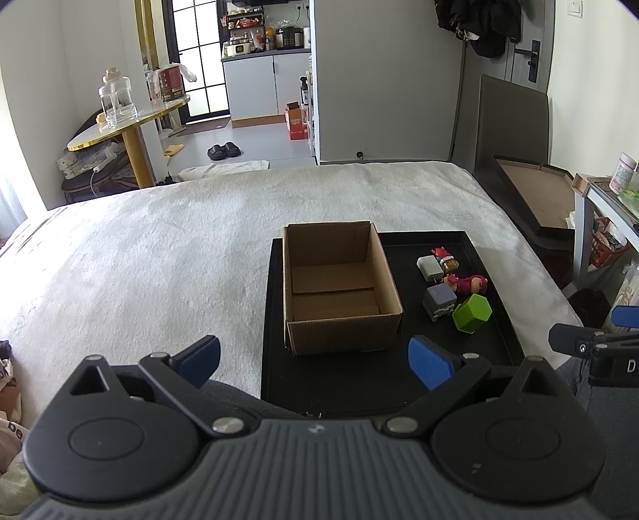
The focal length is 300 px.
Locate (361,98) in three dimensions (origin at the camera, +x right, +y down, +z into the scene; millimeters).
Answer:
(276, -1007, 1555)

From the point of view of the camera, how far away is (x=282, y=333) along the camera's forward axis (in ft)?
1.49

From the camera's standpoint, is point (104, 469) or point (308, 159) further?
point (308, 159)

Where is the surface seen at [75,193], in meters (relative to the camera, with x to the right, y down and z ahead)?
(-1.350, -0.411, 1.225)

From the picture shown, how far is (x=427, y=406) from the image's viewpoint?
0.07 metres

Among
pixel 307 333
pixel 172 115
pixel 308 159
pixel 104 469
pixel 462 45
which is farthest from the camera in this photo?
pixel 172 115

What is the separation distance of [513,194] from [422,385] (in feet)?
2.20

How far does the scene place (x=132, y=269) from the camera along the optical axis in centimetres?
59.1

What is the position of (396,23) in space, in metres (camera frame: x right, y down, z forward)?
(0.463, -1.378, 1.210)

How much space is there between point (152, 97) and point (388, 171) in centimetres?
108.7

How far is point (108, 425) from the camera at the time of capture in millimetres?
49

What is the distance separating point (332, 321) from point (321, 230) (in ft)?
0.64

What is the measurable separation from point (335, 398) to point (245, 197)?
0.60 m

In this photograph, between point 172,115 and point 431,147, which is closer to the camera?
point 431,147

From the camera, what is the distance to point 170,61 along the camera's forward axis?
2422 mm

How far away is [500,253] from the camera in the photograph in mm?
573

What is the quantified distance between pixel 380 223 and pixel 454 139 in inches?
60.78

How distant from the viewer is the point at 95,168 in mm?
1192

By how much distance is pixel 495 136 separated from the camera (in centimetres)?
86.0

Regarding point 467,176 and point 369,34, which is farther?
point 369,34

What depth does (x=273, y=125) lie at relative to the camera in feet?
8.71

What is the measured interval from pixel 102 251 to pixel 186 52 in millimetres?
3033

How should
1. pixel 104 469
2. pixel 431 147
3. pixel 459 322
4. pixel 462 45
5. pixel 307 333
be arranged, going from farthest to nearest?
pixel 431 147
pixel 462 45
pixel 459 322
pixel 307 333
pixel 104 469
